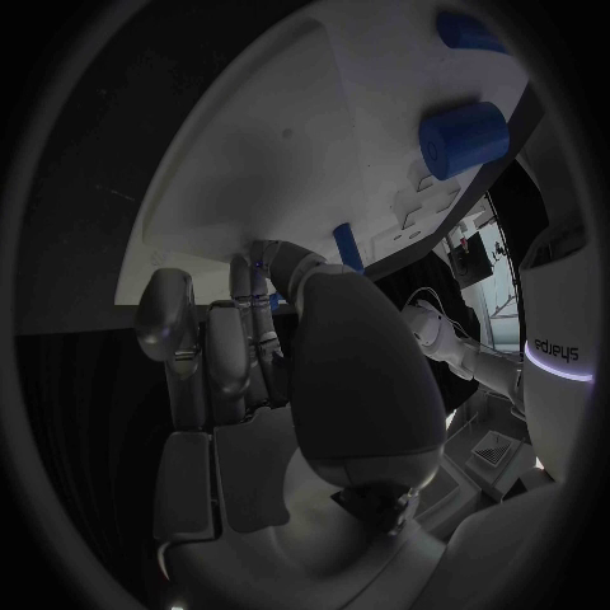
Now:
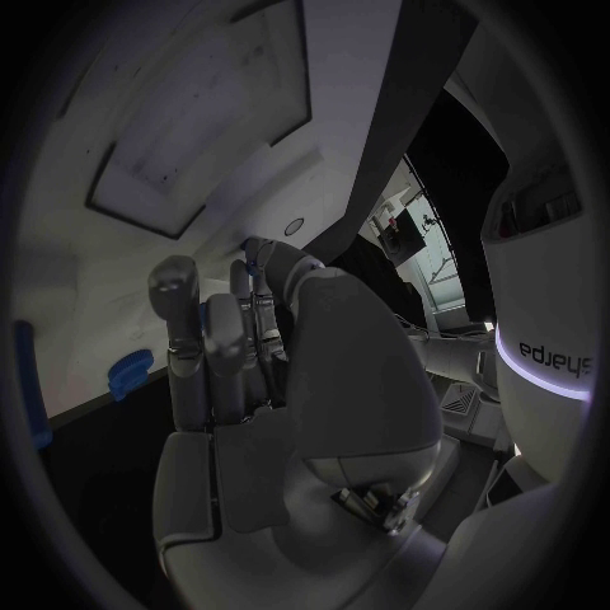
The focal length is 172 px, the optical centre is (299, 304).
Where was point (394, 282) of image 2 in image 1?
[456, 304]
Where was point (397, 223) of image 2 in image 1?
[468, 244]
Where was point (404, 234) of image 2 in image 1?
[473, 257]
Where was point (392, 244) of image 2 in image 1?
[460, 265]
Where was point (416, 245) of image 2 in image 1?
[483, 271]
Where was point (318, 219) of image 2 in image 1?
[423, 234]
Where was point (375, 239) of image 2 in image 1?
[445, 256]
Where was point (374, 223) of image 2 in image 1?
[446, 239]
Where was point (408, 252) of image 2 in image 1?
[475, 276]
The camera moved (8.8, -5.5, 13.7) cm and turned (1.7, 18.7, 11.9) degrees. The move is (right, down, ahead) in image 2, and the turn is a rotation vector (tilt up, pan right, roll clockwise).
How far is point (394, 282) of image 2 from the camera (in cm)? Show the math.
In image 1: (456, 304)
Lens distortion: too large to triangulate
Estimated depth ≈ 132.2 cm
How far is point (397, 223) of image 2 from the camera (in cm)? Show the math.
In image 1: (468, 244)
Lens distortion: too large to triangulate
Estimated depth ≈ 135.9 cm
